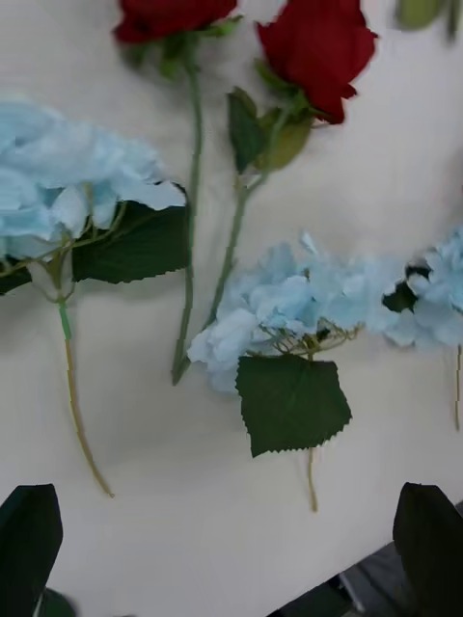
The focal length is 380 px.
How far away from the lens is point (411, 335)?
40.4 cm

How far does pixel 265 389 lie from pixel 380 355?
22.4cm

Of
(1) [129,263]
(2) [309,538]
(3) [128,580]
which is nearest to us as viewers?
(1) [129,263]

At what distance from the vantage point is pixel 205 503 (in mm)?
358

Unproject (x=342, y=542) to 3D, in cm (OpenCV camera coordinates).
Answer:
(13.8, 28.6, 45.8)

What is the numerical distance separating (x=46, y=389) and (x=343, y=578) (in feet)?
2.222

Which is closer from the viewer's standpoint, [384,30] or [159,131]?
[159,131]

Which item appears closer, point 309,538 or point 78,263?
point 78,263

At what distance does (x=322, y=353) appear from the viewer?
14.96 inches

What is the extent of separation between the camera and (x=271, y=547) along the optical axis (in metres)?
0.407

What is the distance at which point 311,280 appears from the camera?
25.5 cm

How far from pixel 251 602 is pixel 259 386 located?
1.054ft

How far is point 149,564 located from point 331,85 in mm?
424

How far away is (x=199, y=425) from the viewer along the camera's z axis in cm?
33.6

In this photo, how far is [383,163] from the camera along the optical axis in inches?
14.31

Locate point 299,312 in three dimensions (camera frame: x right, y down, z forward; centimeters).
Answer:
(4.7, 0.3, 25.7)

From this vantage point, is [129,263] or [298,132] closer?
[129,263]

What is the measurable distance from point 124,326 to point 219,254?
3.73 inches

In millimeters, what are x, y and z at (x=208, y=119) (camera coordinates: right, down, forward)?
(-16, -144, 285)

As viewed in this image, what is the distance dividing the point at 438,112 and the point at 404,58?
0.221ft

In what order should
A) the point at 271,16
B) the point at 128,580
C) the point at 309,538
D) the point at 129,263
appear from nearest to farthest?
1. the point at 129,263
2. the point at 271,16
3. the point at 128,580
4. the point at 309,538

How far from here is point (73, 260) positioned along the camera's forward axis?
248 millimetres

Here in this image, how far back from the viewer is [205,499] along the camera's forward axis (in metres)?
0.357
